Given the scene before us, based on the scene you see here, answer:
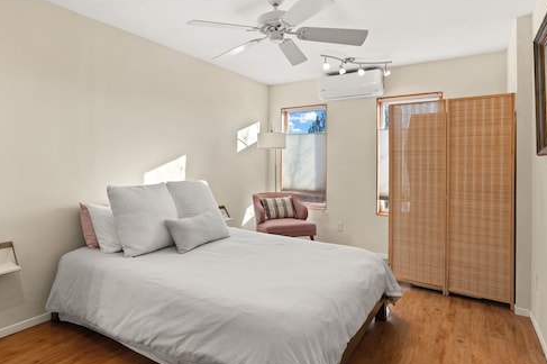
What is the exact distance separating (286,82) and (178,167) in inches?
95.3

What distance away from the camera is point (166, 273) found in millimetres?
2236

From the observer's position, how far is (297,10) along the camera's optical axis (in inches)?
82.4

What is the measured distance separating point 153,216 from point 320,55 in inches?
104

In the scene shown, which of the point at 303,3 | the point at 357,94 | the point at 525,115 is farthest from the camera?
the point at 357,94

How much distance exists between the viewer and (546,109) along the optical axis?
2254mm

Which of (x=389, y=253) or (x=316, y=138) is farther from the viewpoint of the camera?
(x=316, y=138)

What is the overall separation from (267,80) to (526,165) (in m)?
3.37

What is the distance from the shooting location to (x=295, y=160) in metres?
5.44

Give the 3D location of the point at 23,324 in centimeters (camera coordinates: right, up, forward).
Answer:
(-192, -108, 257)

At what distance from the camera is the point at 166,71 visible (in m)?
3.65

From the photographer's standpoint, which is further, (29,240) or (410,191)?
(410,191)

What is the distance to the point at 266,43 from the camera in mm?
3518

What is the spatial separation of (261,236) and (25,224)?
1963 mm

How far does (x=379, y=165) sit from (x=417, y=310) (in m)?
2.02

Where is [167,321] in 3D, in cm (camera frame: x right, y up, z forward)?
(-60, -78, 196)

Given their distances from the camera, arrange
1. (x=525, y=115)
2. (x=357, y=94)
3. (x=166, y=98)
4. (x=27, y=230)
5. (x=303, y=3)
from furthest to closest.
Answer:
(x=357, y=94) → (x=166, y=98) → (x=525, y=115) → (x=27, y=230) → (x=303, y=3)

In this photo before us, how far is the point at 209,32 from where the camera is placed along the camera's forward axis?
10.5 ft

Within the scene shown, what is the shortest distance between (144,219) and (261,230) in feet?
6.24

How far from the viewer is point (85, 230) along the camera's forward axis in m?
2.80

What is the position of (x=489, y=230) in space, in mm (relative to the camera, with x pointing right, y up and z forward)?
(1991, -442, 3402)

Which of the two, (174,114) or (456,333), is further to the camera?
(174,114)

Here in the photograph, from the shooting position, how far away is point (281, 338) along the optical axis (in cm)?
162
